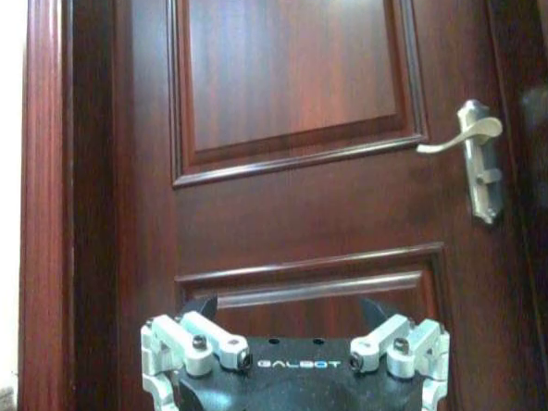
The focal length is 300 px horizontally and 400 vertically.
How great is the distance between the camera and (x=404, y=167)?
1.643 ft

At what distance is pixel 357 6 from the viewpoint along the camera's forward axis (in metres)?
0.541

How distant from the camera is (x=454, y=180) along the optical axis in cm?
48.5

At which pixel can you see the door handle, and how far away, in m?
[474, 155], 0.470 m

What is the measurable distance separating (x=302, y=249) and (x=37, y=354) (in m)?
0.426

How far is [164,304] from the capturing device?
55.3cm

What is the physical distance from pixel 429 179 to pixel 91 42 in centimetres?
61.0

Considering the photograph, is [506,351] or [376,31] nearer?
[506,351]

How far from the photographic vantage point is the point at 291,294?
0.518 metres

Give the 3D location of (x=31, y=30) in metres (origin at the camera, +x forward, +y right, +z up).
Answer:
(0.508, -0.410, 0.223)

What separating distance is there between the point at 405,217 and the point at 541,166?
0.607ft

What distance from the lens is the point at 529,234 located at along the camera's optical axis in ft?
1.474

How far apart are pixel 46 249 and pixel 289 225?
38.4 cm

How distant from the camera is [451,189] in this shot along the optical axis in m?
0.485

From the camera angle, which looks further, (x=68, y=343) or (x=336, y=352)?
(x=68, y=343)

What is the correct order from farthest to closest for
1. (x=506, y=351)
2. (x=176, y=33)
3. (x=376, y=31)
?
1. (x=176, y=33)
2. (x=376, y=31)
3. (x=506, y=351)

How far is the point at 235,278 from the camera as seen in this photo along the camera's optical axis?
0.536m

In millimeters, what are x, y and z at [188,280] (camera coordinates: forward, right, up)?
(549, -155, -101)
